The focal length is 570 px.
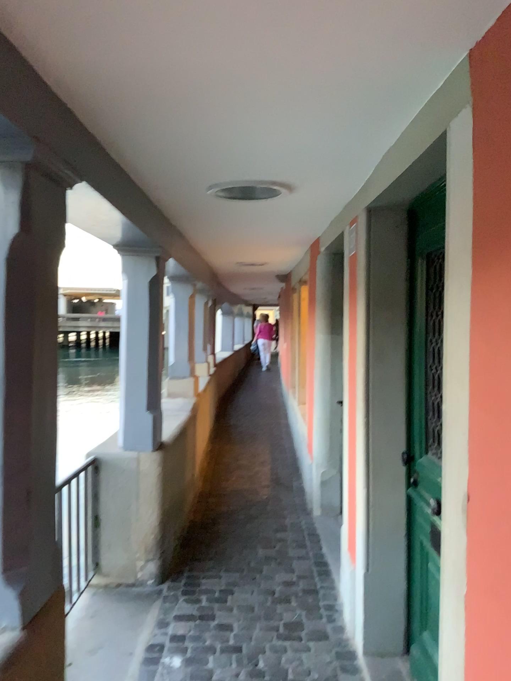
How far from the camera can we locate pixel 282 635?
2609 millimetres

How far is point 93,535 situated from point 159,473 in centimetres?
48

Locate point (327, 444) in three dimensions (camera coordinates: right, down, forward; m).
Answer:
(0.54, 0.82, 4.20)

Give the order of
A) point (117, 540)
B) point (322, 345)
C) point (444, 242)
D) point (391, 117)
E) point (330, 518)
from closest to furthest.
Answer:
point (444, 242), point (391, 117), point (117, 540), point (330, 518), point (322, 345)

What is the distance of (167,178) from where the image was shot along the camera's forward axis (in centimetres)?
239

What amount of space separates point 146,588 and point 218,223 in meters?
2.19

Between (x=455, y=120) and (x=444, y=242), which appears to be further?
(x=444, y=242)

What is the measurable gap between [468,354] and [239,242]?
350 cm

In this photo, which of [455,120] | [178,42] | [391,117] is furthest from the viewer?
[391,117]

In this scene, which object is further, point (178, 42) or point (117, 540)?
point (117, 540)

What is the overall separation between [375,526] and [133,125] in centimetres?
185

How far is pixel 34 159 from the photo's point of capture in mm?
1344

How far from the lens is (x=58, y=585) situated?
153cm

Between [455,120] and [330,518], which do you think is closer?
[455,120]

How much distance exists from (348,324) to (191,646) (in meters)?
2.30

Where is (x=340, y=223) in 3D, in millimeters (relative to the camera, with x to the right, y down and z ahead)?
(524, -666, 3463)

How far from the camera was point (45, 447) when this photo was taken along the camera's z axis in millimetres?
1421

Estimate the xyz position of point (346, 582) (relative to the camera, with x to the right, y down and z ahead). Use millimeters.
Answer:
(500, 1363, 3111)

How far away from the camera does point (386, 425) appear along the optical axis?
2.42 meters

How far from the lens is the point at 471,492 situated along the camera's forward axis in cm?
107

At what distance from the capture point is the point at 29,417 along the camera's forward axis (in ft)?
4.57

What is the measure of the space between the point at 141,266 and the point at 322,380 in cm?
175

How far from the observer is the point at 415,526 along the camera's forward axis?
2.31 m
